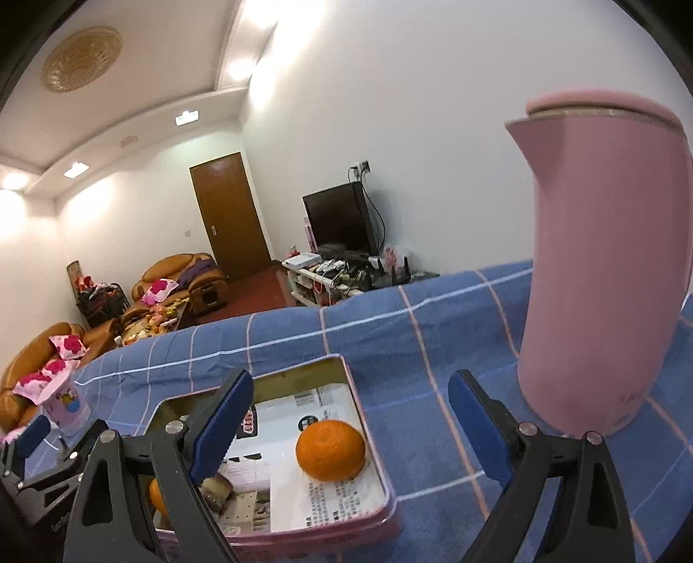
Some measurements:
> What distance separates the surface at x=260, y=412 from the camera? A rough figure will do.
Around 23 cm.
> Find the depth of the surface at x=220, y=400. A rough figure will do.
Its depth is about 8 cm.
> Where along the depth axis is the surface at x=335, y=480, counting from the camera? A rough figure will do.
Maybe 15 cm.
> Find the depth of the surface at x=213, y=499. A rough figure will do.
The camera is 13 cm from the surface at x=213, y=499.
